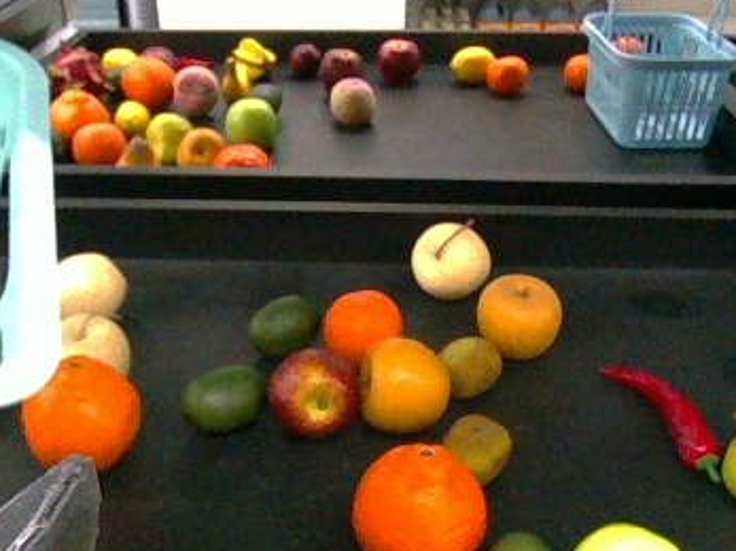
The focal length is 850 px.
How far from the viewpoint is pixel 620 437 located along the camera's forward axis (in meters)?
0.747

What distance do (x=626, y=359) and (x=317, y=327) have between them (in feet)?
1.034

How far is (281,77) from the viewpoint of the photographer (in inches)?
65.87

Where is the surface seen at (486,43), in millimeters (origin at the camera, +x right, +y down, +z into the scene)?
(237, -464, 1704)

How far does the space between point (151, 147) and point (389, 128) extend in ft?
1.333

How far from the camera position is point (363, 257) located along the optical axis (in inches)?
40.13

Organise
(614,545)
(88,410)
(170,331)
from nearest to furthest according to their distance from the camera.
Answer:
(614,545)
(88,410)
(170,331)

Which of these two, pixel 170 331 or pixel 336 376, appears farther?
pixel 170 331

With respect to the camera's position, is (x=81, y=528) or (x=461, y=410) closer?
(x=81, y=528)

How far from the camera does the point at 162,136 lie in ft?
4.199

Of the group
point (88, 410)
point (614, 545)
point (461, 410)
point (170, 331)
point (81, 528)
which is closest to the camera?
point (81, 528)

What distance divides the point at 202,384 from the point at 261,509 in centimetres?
13.4

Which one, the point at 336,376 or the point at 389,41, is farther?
the point at 389,41

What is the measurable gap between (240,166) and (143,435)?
450 mm

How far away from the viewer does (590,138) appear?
1.359m

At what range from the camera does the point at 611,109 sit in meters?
1.361

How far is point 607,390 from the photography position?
2.643 ft

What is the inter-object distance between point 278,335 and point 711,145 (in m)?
0.840

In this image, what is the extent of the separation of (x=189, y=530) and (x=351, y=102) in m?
0.907

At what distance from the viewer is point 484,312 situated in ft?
2.794

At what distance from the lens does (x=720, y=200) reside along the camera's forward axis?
3.465 ft

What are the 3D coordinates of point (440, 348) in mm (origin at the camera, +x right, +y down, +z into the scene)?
(74, 76, 870)

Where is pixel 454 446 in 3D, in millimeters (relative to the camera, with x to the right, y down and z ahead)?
(71, 139, 686)
